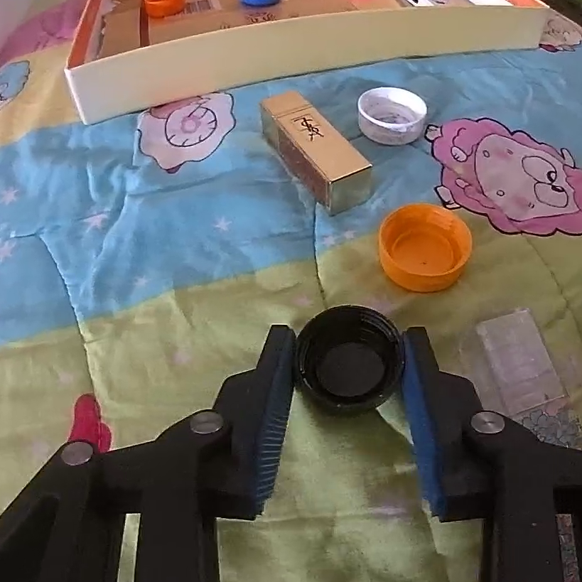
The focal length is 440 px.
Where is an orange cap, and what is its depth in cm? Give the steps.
Location: (424, 243)
Endpoints: (378, 247), (472, 247)
Size in pixels = 472 − 378 = 94 px
True size ≈ 3.1 cm
Distance = focal length × true size ÷ size in pixels = 440 × 3.1 ÷ 94 = 14.5 cm
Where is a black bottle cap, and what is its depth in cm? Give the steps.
Location: (349, 352)
Endpoints: (349, 305), (349, 413)
Size in pixels = 413 − 305 = 108 px
True size ≈ 3.0 cm
Distance = focal length × true size ÷ size in pixels = 440 × 3.0 ÷ 108 = 12.2 cm
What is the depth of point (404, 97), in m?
0.20
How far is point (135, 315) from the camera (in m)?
0.13
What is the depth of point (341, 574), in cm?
8.4
